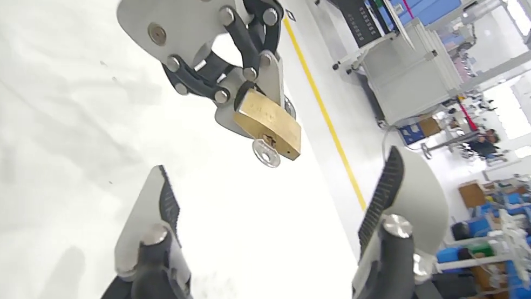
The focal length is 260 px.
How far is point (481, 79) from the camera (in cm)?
245.5
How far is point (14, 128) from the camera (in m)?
0.22
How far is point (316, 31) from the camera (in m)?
2.85
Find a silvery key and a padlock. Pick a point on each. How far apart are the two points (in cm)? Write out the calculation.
Silvery key: pixel (266, 152), depth ~ 17.3 cm
Padlock: pixel (268, 125), depth ~ 16.0 cm
Difference across the image ~ 1.6 cm
Depth difference = 17.3 - 16.0 = 1.3 cm
Distance = sqrt(difference across the image**2 + depth difference**2) = sqrt(1.6**2 + 1.3**2) = 2.1 cm
